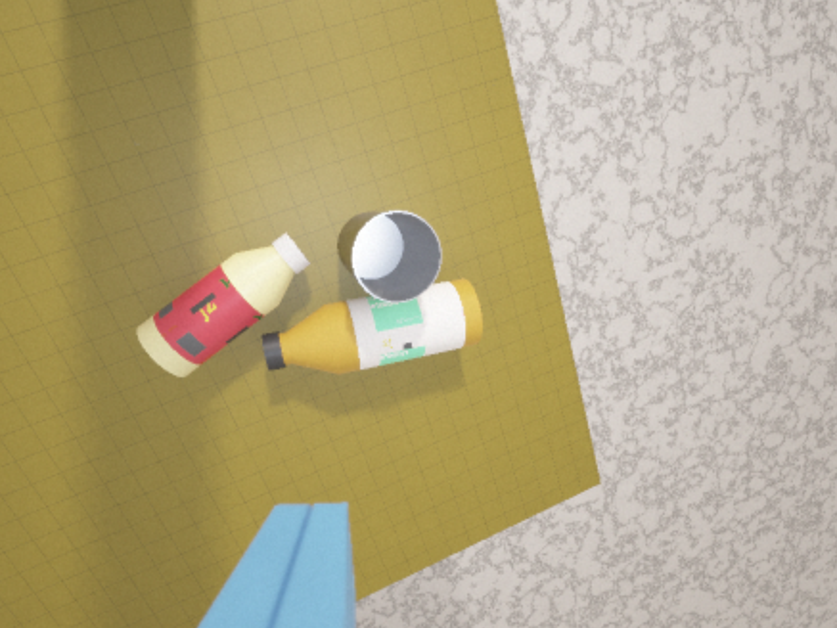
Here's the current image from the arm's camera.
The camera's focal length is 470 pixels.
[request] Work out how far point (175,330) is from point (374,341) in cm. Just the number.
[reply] 14.4
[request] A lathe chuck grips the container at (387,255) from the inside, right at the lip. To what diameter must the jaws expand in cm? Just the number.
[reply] 5.8
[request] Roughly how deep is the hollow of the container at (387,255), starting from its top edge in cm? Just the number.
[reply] 9.8
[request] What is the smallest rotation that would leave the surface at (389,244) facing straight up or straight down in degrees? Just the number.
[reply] 0
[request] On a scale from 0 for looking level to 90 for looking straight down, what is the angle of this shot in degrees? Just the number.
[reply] 70
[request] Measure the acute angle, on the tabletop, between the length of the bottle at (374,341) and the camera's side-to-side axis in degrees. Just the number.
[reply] 8
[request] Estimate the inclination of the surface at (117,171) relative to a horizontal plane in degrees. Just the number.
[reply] 0
